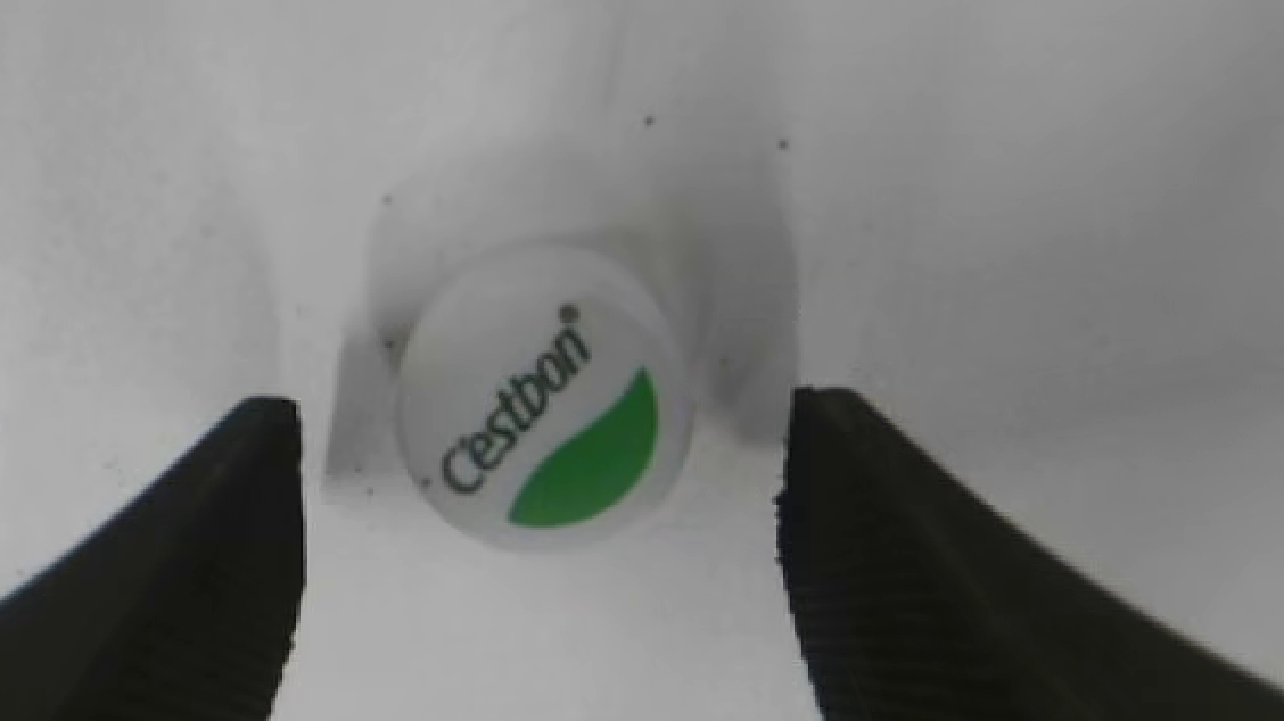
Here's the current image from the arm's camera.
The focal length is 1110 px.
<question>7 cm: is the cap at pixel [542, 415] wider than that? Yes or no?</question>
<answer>no</answer>
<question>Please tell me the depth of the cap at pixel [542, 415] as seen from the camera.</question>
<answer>10.7 cm</answer>
